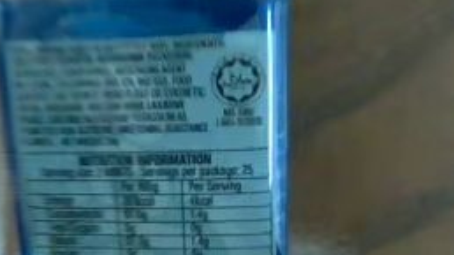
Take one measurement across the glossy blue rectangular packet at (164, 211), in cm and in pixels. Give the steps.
Physical size ≈ 3.6 cm
Opposite edges: (16, 211), (285, 211)
Size in pixels = 285 - 16 = 269 px
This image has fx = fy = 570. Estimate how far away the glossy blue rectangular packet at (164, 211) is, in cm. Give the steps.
Distance = focal length * physical size / size in pixels = 570 * 3.6 / 269 = 7.6 cm
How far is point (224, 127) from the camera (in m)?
0.072
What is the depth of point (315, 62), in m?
0.092
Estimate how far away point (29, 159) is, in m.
0.076
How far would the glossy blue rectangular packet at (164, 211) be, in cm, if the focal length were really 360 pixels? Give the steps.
Distance = focal length * physical size / size in pixels = 360 * 3.6 / 269 = 4.8 cm
